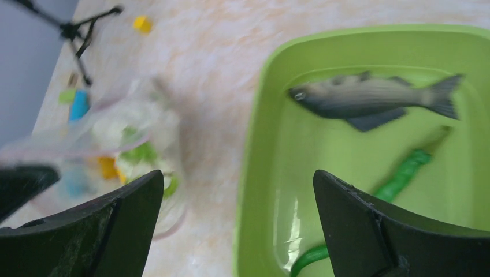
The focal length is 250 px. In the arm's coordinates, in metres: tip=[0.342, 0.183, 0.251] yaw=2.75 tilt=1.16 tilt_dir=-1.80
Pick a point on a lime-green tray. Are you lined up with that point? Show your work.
Lime-green tray: pixel (300, 142)
Going straight down, the gripper lands at: (299, 194)
Error right in the picture ≈ 0.005 m
Error up in the picture ≈ 0.076 m
Picture right, in the arm's axes = (cos(yaw), sin(yaw)) = (cos(2.75), sin(2.75)) = (-0.924, 0.382)
Picture up, in the arm's axes = (-sin(yaw), cos(yaw)) = (-0.382, -0.924)
Move = error right × picture right + error up × picture up = 0.005 × (-0.924, 0.382) + 0.076 × (-0.382, -0.924) = (-0.034, -0.068) m
Target = tip + move = (0.342, 0.183) + (-0.034, -0.068) = (0.308, 0.115) m
Distance to move = √((-0.034)² + (-0.068)²) = 0.076 m
Lined up (within 0.02 m)? 0.076 ≥ 0.02, so no
